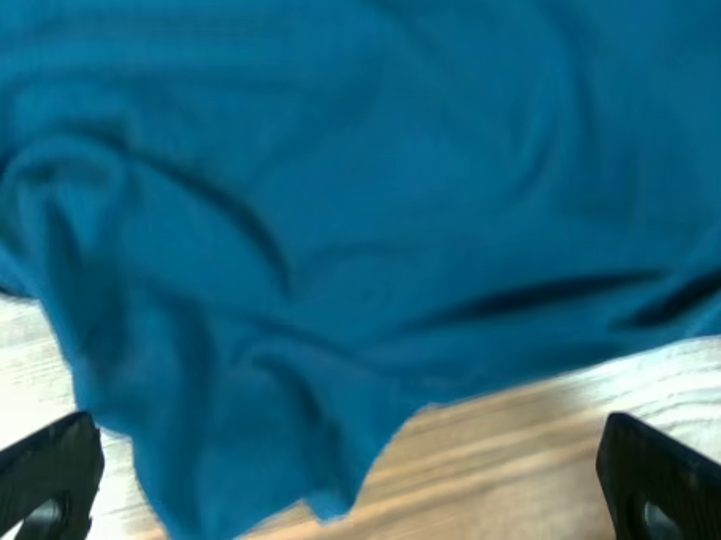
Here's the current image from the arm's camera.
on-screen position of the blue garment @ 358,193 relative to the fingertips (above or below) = above
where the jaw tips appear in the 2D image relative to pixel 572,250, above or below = below
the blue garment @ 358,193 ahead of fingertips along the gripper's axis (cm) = 22
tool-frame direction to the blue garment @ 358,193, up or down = down
